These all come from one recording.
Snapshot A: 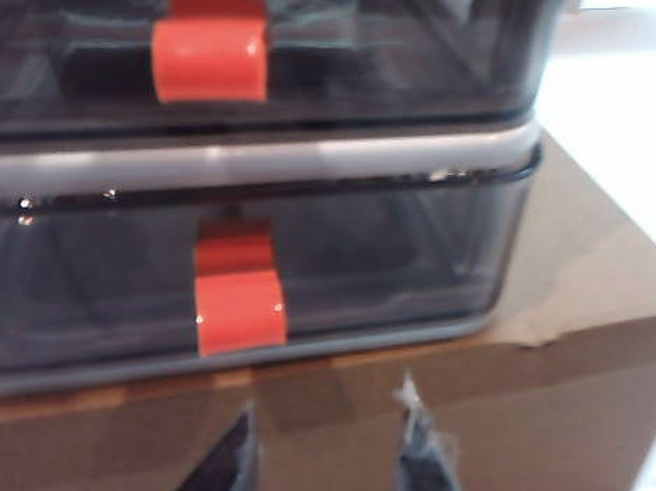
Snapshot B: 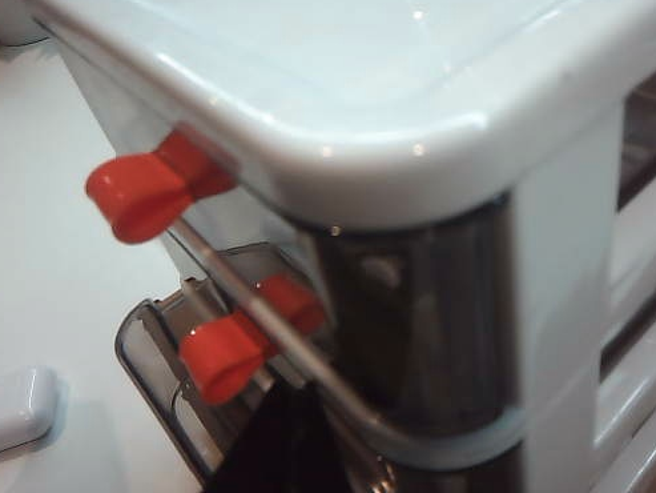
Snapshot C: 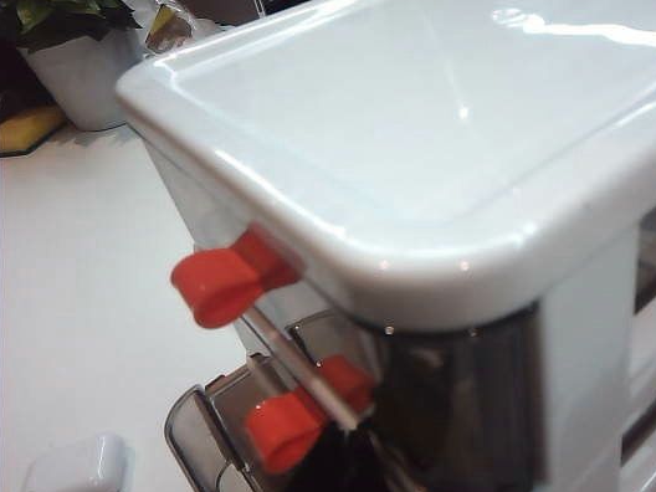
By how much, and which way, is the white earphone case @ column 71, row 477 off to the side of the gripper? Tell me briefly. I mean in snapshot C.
7.2 inches to the left to line up with the white earphone case @ column 71, row 477.
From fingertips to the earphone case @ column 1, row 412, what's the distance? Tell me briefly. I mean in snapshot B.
Roughly 12.0 inches.
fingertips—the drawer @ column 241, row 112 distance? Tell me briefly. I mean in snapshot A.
Looks like 2.3 inches.
